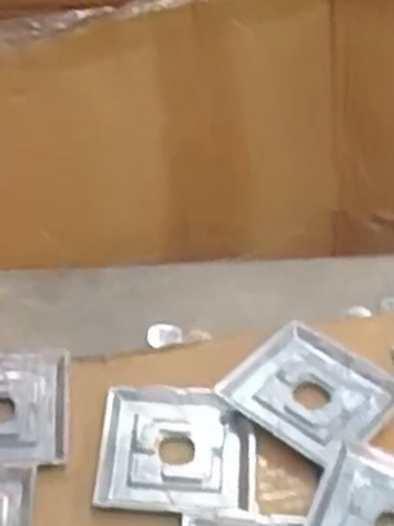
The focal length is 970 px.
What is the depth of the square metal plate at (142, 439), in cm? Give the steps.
Endpoints: (99, 449), (255, 449)
True size ≈ 9.3 cm
Size in pixels = 255 − 99 = 156 px
Depth = focal length × true size ÷ size in pixels = 970 × 9.3 ÷ 156 = 57.8 cm
